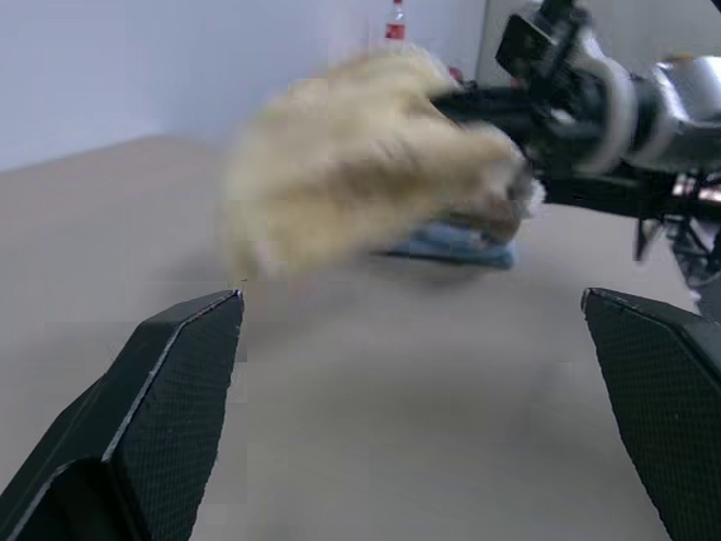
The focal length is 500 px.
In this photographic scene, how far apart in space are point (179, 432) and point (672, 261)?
1.818 feet

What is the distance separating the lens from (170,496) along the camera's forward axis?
6.9cm

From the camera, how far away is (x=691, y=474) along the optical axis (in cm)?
6.8

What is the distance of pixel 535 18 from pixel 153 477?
30.8 centimetres

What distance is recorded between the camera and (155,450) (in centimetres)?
6.6

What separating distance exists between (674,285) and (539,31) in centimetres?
29.9

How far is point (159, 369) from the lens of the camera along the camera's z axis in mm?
67

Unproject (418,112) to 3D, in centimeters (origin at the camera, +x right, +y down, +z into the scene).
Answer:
(3.0, -8.1, 25.6)

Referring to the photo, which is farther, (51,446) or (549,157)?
(549,157)

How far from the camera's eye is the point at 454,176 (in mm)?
235

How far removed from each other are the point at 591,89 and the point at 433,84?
0.090m

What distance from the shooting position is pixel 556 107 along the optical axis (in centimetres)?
28.3

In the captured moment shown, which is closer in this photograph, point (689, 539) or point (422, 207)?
point (689, 539)

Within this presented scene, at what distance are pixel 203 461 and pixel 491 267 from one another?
16.43 inches

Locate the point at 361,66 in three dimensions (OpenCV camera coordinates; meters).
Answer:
(0.001, -0.119, 0.289)

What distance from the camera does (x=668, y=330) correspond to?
0.241 feet

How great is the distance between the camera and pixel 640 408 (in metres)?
0.081

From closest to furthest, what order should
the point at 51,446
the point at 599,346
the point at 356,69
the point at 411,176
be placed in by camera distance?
the point at 51,446
the point at 599,346
the point at 411,176
the point at 356,69

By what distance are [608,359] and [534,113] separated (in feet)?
0.729

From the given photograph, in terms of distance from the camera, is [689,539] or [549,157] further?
[549,157]

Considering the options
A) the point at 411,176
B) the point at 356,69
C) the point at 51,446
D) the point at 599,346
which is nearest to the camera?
the point at 51,446

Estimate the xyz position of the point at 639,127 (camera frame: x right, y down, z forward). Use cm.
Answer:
(16.4, -8.4, 28.8)

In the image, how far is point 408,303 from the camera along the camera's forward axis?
15.50 inches
